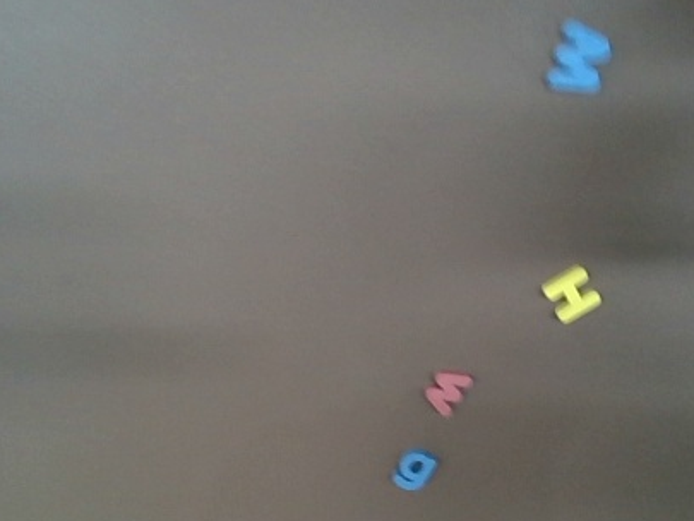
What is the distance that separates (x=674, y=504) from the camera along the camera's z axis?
0.509m

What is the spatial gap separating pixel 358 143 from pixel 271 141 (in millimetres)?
57

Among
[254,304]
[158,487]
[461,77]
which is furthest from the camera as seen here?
[158,487]

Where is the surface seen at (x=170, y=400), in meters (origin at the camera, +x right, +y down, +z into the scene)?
(-0.131, 0.104, 0.492)

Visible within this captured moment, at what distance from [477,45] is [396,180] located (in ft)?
0.325

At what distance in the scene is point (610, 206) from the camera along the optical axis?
0.454 meters

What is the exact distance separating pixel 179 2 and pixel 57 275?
0.200 m

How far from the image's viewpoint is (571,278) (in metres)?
0.460

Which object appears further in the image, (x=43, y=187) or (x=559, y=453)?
(x=559, y=453)

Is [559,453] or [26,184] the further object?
[559,453]

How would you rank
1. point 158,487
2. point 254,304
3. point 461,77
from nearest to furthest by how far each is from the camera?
point 461,77
point 254,304
point 158,487

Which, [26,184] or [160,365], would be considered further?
[160,365]

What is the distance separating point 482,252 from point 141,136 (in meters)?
0.241

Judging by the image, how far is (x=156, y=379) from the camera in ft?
1.602

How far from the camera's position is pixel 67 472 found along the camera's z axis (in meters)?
0.508

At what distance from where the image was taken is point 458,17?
1.407 feet

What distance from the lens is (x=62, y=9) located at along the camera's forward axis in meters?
0.431

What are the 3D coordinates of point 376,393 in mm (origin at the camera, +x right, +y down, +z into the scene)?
(22, 99, 489)

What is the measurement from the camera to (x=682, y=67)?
1.421 feet

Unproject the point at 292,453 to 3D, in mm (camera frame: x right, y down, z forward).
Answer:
(-42, 148, 501)

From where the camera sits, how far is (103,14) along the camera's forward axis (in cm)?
43.1

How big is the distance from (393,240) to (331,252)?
1.71 inches

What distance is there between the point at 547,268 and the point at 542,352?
2.50 inches
